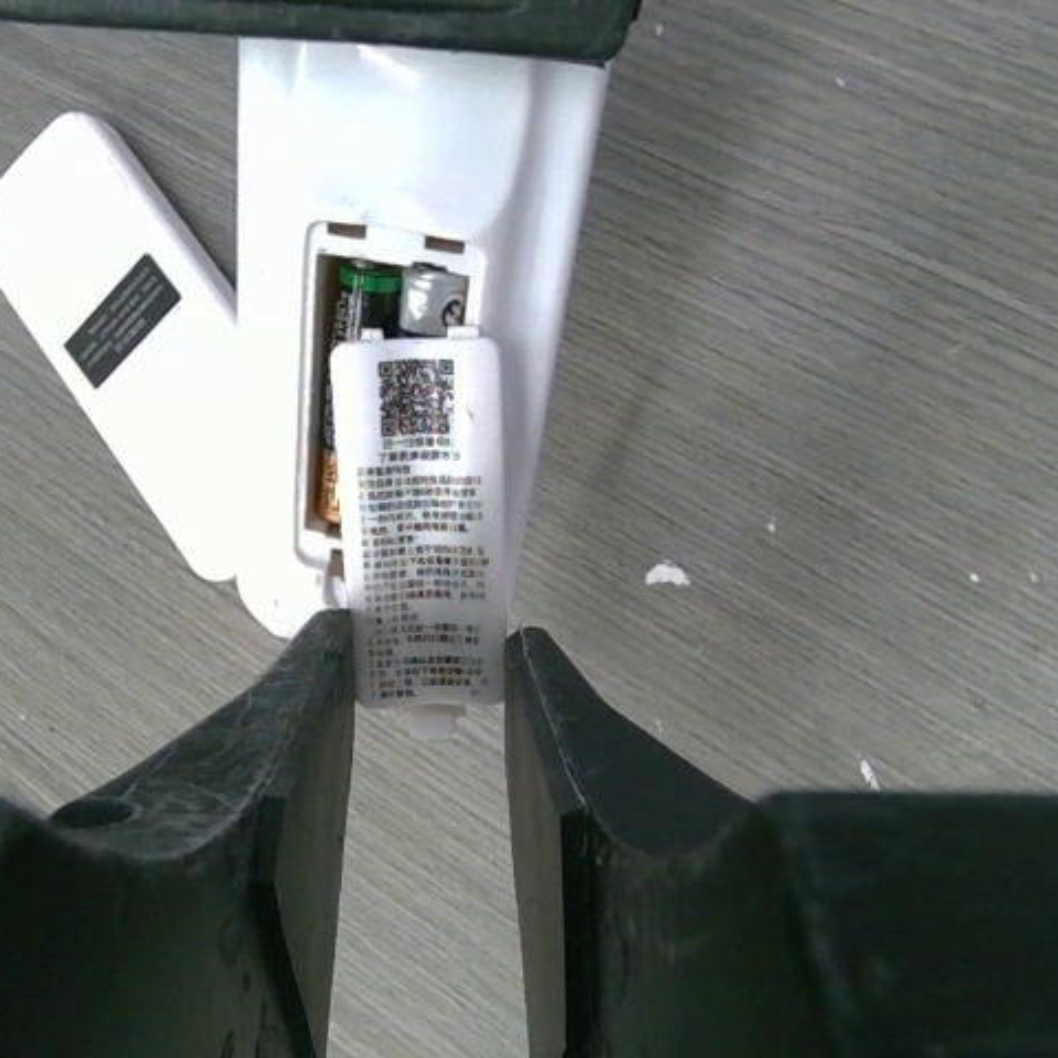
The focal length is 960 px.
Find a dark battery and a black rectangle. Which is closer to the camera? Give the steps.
Dark battery: at (371, 281), depth ≈ 13.3 cm
Black rectangle: at (144, 298), depth ≈ 25.8 cm
Compare the depths: 13.3 < 25.8
Closer to the camera: dark battery
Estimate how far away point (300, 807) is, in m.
0.08
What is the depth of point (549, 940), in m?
0.08
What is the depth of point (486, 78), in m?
0.12
